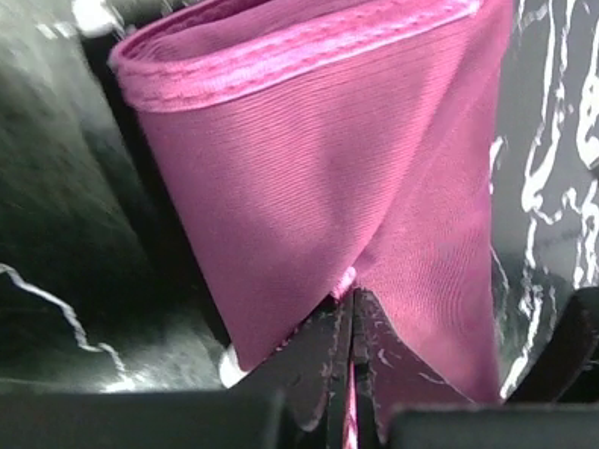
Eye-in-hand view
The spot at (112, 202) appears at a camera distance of 4.3 inches.
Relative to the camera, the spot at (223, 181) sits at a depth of 4.1 inches.
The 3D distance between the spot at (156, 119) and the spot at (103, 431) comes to 2.8 inches.
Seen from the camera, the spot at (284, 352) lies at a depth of 3.9 inches.
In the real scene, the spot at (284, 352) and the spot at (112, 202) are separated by 1.6 inches, point to point.
